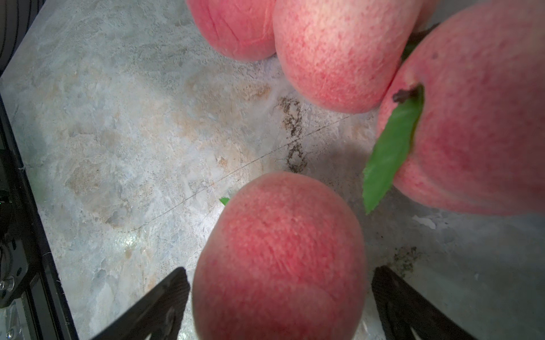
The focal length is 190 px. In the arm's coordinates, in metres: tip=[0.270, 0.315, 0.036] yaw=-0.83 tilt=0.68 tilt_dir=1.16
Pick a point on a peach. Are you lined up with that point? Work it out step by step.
Peach: pixel (281, 279)
Going straight down, the gripper lands at: (278, 277)
Error right in the picture ≈ 0.012 m
Error up in the picture ≈ 0.011 m
Picture right, in the arm's axes = (cos(yaw), sin(yaw)) = (cos(-0.83), sin(-0.83)) = (0.675, -0.738)
Picture up, in the arm's axes = (-sin(yaw), cos(yaw)) = (0.738, 0.675)
Move = error right × picture right + error up × picture up = 0.012 × (0.675, -0.738) + 0.011 × (0.738, 0.675) = (0.016, -0.001) m
Goal = tip + move = (0.270, 0.315) + (0.016, -0.001) = (0.286, 0.314) m
Length of the move = √(0.016² + (-0.001)²) = 0.016 m
Lined up (within 0.02 m)? 0.016 < 0.02, so yes
